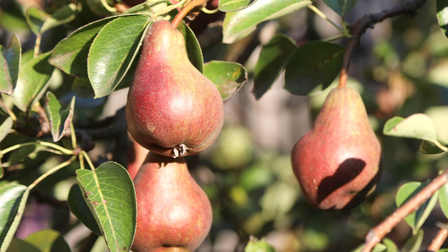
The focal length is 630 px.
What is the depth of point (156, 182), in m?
0.469
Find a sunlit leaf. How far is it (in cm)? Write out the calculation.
Pixel: (33, 81)
Edges: (19, 108), (49, 51)
Span in the image = √((49 - 19)² + (108 - 51)²) = 64 px
Real span ≈ 5.4 cm
Depth = focal length × real span / span in the image = 630 × 5.4 / 64 = 53.2 cm
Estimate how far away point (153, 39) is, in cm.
45.0
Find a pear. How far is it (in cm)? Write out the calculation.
Pixel: (171, 97)
Edges: (154, 22), (183, 155)
Span in the image = √((183 - 154)² + (155 - 22)²) = 136 px
Real span ≈ 9.3 cm
Depth = focal length × real span / span in the image = 630 × 9.3 / 136 = 43.1 cm
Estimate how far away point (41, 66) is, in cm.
53.2
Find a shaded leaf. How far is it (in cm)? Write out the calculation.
Pixel: (114, 51)
Edges: (95, 97), (135, 15)
Span in the image = √((135 - 95)² + (97 - 15)²) = 91 px
Real span ≈ 6.5 cm
Depth = focal length × real span / span in the image = 630 × 6.5 / 91 = 45.0 cm
